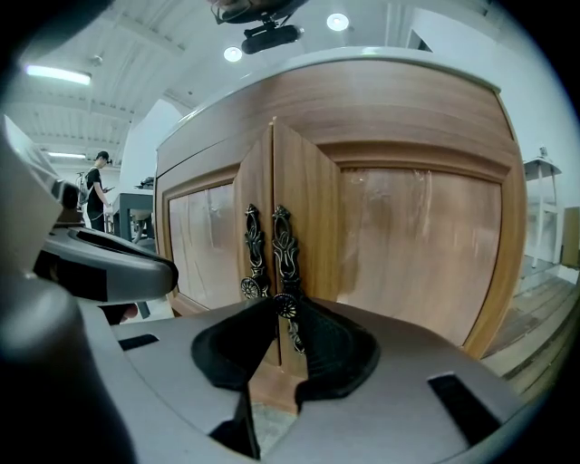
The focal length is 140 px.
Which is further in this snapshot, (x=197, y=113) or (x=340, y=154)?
(x=197, y=113)

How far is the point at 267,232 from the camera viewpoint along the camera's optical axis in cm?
11.5

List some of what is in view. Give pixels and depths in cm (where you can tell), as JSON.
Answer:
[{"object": "freestanding wooden vanity cabinet", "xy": [409, 244], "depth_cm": 9.3}, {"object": "person", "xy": [95, 190]}]

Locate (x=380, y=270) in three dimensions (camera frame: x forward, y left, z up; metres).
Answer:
(0.100, -0.077, -0.036)

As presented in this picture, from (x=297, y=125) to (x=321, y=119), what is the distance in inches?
0.95

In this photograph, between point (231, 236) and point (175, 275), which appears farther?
point (231, 236)

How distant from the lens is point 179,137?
17.1 centimetres

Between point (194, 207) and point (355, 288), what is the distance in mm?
215

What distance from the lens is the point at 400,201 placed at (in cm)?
9.3

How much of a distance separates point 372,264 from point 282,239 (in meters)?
0.08

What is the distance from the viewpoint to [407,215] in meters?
0.09

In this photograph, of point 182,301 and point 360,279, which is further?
point 182,301

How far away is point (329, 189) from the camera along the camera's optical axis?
0.345 ft

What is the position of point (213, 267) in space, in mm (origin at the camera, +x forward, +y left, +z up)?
(158, 97, -52)

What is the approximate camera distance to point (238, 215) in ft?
0.42

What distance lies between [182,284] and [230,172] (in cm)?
21.8

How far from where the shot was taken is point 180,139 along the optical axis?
0.17 m

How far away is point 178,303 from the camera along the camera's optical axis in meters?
0.20
